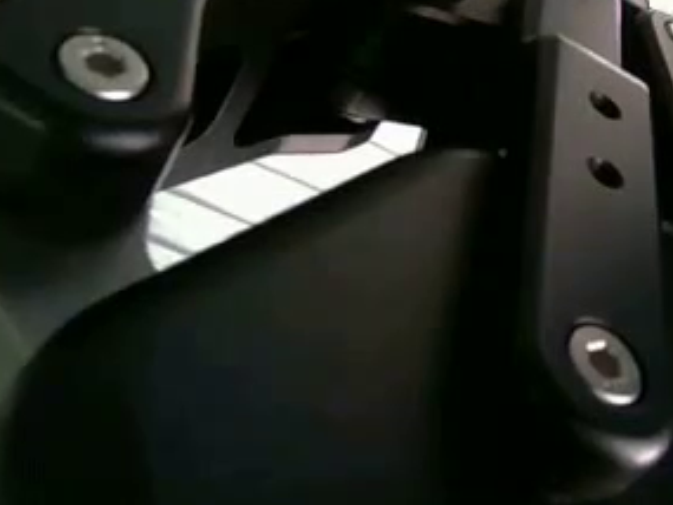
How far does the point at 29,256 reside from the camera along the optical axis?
0.257 feet

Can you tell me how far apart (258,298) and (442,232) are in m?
0.021

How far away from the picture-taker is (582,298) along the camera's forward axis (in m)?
0.075

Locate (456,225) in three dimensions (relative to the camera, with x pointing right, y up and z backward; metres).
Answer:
(0.011, 0.003, -0.087)

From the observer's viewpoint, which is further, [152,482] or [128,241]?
[128,241]

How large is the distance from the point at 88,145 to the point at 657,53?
8.4 cm

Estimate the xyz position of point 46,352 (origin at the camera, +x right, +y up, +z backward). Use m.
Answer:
(-0.019, -0.006, -0.066)

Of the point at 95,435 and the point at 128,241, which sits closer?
the point at 95,435

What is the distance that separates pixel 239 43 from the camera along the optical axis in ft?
0.332

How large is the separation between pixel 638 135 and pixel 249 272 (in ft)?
0.156

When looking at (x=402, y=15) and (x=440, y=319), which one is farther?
(x=402, y=15)

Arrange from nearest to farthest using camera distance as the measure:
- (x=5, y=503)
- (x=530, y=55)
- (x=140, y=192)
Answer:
(x=5, y=503)
(x=140, y=192)
(x=530, y=55)

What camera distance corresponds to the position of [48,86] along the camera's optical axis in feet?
0.242

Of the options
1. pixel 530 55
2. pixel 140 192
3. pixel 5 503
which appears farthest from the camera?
pixel 530 55

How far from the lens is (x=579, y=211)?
8.3 cm

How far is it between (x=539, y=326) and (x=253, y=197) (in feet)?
1.292

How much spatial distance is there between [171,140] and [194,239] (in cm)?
41.3

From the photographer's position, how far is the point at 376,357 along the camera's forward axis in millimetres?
74

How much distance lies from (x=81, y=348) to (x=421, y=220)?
1.29 inches

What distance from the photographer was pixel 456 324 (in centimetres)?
7.9

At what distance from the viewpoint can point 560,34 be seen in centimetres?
11.0

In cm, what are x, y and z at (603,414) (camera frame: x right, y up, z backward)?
(1.9, -1.2, -6.7)

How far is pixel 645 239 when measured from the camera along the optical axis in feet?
0.278
